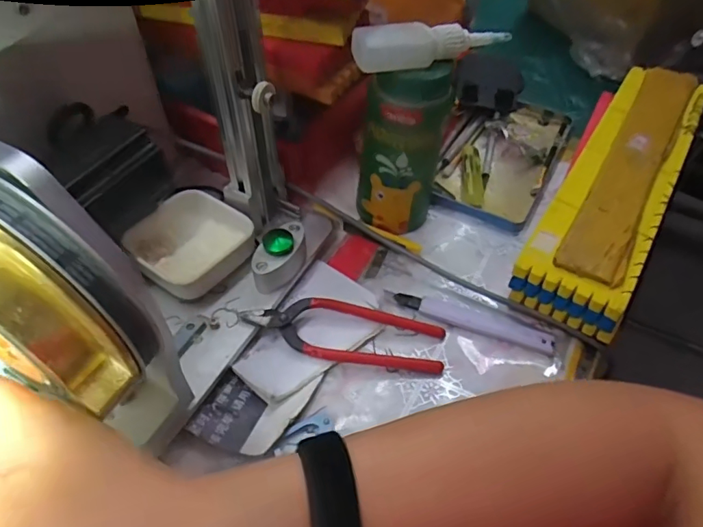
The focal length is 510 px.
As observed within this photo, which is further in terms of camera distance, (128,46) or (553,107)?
(553,107)

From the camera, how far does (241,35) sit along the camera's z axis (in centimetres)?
32.1

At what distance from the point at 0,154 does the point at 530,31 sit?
0.68 m

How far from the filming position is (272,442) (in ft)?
1.05

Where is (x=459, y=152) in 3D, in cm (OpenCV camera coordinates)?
(11.0, -11.2, 52.1)

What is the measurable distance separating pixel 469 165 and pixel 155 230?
299 millimetres

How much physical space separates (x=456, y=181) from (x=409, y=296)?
152mm

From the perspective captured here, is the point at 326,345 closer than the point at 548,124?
Yes

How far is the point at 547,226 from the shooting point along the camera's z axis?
1.321ft

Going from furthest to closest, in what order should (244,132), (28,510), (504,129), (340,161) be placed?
(504,129) > (340,161) > (244,132) > (28,510)

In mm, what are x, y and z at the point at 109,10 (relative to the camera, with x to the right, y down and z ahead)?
(-177, -185, 377)

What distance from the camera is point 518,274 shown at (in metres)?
0.38

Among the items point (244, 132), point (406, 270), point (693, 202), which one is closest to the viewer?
point (244, 132)

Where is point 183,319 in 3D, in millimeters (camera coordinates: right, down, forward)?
(-122, 41, 369)

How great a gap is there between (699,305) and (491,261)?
3.482ft

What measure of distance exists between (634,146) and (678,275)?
98.5cm

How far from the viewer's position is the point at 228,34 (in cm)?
31.3

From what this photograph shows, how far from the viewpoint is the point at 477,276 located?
1.414ft

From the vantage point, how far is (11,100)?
1.095 ft

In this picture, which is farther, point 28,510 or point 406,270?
point 406,270

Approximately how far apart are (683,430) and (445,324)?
0.19 meters

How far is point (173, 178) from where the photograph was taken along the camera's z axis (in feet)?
1.51

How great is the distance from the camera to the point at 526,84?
0.63m
